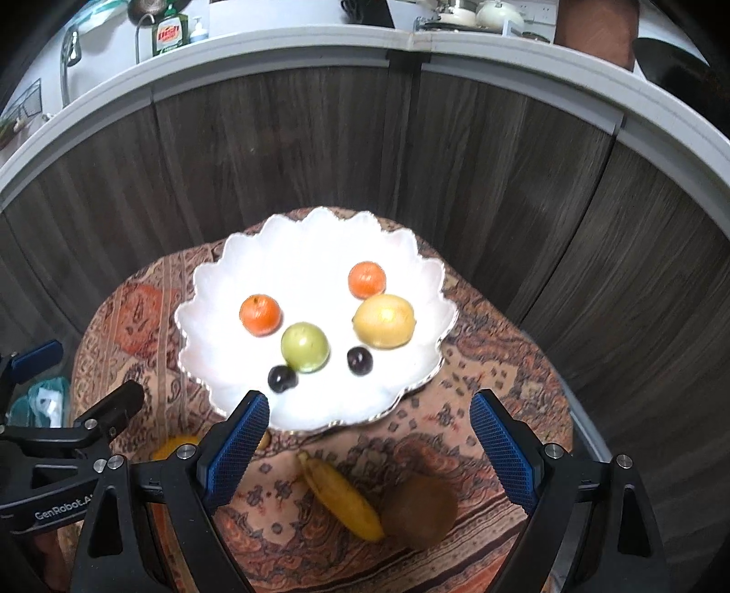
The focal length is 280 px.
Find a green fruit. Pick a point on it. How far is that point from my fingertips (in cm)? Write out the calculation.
Where the fingertips would meet: pixel (371, 391), depth: about 12.9 cm
Green fruit: pixel (305, 346), depth: about 25.4 cm
Ahead = object depth - fingertip depth = 25.4 - 12.9 = 12.5 cm
Right of the fingertips: about -6.0 cm
Down from the fingertips: about -0.6 cm
Total distance = sqrt(ahead^2 + right^2 + down^2) = sqrt(12.5^2 + (-6.0)^2 + (-0.6)^2) = 13.9 cm
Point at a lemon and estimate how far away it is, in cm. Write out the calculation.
Pixel: (383, 322)
Opposite edges: (352, 321), (415, 321)
Size in the image = 415 - 352 = 63 px
Physical size: about 6.2 cm
Distance = focal length * physical size / size in the image = 280 * 6.2 / 63 = 27.6 cm
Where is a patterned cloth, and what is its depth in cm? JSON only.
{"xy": [285, 540], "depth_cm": 17.5}
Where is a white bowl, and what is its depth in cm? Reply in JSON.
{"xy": [300, 264], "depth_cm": 35.9}
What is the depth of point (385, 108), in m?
0.43
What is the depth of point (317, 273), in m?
0.36
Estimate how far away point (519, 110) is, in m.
0.24
